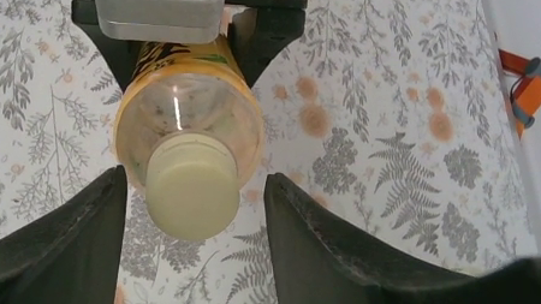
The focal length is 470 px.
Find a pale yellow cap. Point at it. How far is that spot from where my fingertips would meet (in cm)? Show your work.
Where the fingertips would meet: pixel (195, 182), depth ~ 14.9 cm
Pale yellow cap: pixel (191, 183), depth ~ 14.4 cm
Forward = object depth - fingertip depth = 14.4 - 14.9 = -0.5 cm
Right of the fingertips ~ -0.1 cm
Down from the fingertips ~ 0.0 cm
Distance = sqrt(forward**2 + right**2 + down**2) = sqrt((-0.5)**2 + (-0.1)**2 + 0.0**2) = 0.5 cm
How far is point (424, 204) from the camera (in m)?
0.590
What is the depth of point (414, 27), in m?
0.672
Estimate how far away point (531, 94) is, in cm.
69.2
